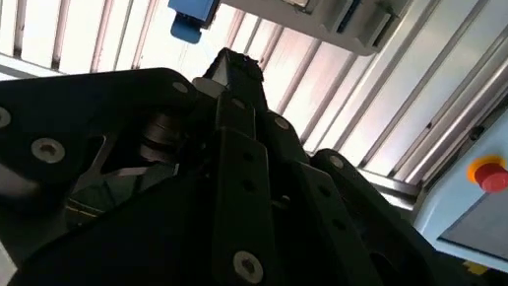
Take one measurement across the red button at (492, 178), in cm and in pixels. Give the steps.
Physical size ~ 2.8 cm
Edges: (492, 163), (492, 191)
Size in pixels = 191 - 163 = 28 px
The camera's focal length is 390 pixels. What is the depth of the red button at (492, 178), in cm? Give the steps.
Depth = focal length * physical size / size in pixels = 390 * 2.8 / 28 = 39.0 cm
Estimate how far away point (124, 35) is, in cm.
38.6
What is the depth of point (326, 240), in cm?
7.8
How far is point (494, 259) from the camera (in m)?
0.477
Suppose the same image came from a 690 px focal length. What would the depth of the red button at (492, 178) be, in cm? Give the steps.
Depth = focal length * physical size / size in pixels = 690 * 2.8 / 28 = 69.0 cm
